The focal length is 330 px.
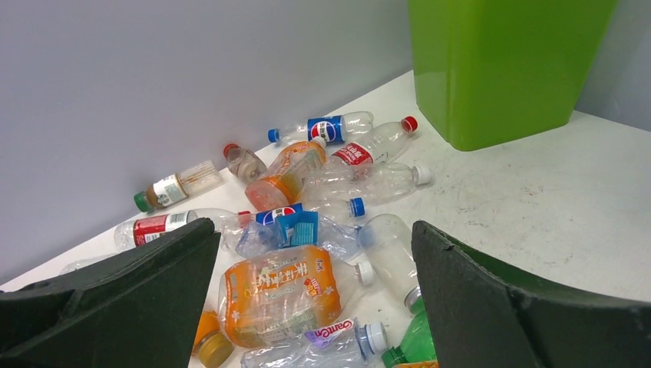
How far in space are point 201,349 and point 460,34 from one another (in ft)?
1.844

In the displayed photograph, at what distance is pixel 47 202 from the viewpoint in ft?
1.948

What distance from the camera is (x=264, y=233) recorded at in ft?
1.558

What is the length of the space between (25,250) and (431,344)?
71.8 centimetres

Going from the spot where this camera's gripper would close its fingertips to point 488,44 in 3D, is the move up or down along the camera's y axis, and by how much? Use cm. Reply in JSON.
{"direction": "up", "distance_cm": 22.8}

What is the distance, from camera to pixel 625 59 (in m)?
0.598

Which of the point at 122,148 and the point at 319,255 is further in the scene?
the point at 122,148

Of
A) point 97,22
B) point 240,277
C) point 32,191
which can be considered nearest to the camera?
point 240,277

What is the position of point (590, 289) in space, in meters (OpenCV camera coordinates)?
(0.327, 0.124, 0.402)

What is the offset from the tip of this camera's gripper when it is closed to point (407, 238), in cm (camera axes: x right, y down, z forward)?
(11.6, 5.0, 29.1)

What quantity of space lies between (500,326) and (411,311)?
0.347m

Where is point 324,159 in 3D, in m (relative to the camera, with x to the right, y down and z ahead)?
(0.001, -0.053, 0.610)

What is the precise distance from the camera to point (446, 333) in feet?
0.348

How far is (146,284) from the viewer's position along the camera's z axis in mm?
91

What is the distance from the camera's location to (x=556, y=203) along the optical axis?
1.646 ft

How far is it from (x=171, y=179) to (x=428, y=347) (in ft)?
1.807

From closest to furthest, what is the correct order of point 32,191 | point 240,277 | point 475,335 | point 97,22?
point 475,335, point 240,277, point 97,22, point 32,191

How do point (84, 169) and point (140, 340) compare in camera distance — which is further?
point (84, 169)

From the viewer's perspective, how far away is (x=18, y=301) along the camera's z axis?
0.179 ft

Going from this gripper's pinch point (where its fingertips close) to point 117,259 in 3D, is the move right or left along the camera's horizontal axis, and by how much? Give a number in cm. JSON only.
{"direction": "left", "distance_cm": 5.4}

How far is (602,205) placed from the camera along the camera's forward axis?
484mm

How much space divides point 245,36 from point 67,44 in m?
0.288

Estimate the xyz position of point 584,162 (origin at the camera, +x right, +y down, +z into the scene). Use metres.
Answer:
(0.437, -0.042, 0.549)

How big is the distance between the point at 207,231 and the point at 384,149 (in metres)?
0.528

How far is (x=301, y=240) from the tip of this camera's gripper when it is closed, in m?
0.350

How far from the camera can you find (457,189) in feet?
1.848
